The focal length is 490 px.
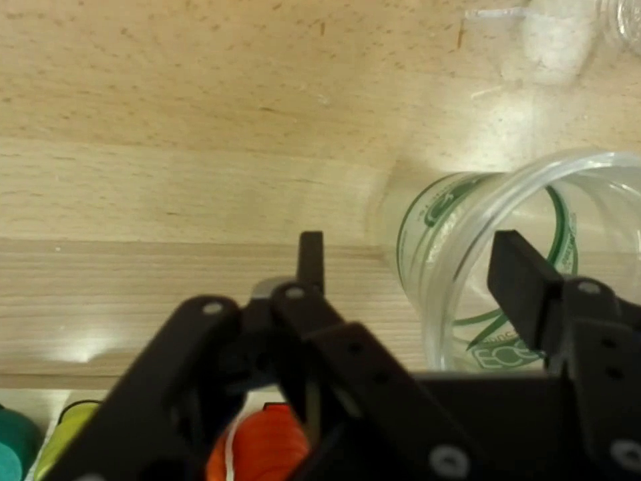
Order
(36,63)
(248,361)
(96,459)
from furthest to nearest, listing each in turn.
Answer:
(36,63), (248,361), (96,459)

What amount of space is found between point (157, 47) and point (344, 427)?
18.0 centimetres

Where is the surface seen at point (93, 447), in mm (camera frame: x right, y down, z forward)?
(-35, 32, 77)

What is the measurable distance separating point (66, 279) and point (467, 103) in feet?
0.657

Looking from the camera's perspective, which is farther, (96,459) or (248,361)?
(248,361)

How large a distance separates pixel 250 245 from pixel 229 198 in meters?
0.024

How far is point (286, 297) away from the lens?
4.67 inches

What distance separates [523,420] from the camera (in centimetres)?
8.3

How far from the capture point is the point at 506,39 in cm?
22.9

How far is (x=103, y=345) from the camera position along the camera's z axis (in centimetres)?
22.7

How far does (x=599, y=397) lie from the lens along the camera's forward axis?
7.7cm

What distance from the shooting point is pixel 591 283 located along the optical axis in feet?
0.404

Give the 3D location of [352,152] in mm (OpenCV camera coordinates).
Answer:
(15, -41, 228)

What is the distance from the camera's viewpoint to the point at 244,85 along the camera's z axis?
213 mm

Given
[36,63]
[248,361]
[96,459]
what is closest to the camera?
[96,459]

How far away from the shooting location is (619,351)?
3.58 inches

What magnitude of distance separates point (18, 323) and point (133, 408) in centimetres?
16.9

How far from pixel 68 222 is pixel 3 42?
0.074 m

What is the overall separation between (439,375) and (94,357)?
18.5 cm

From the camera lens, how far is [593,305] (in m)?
0.114

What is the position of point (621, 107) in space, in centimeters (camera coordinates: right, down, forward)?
(15.4, -6.8, 24.7)

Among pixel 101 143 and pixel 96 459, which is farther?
pixel 101 143

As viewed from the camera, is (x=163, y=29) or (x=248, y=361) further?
(x=163, y=29)
